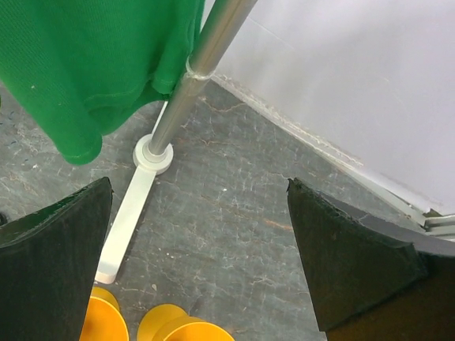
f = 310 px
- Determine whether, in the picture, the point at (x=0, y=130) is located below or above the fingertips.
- above
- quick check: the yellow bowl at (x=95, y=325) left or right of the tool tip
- left
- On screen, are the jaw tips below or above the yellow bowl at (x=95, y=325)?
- above
